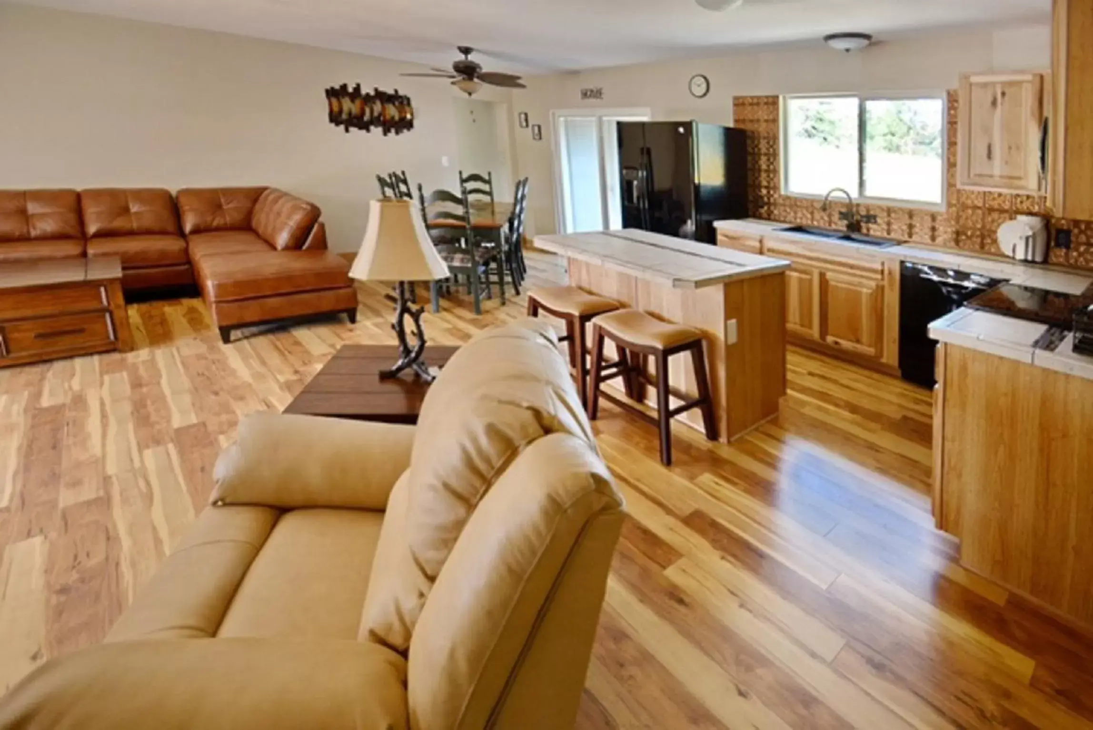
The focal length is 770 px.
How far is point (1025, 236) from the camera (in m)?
3.898
